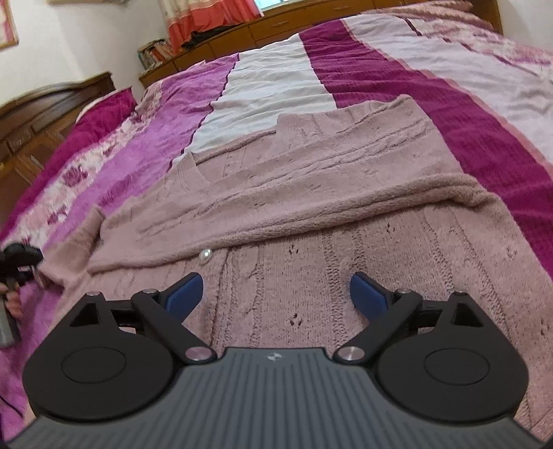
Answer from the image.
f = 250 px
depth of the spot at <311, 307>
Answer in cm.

Somewhere near 14.4 cm.

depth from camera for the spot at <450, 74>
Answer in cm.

I'd say 30.6 cm.

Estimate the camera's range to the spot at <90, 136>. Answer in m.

0.929 m from the camera.

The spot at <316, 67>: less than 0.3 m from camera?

No

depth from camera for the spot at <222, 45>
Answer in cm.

Approximately 197.0 cm.

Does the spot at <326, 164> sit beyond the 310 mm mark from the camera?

No

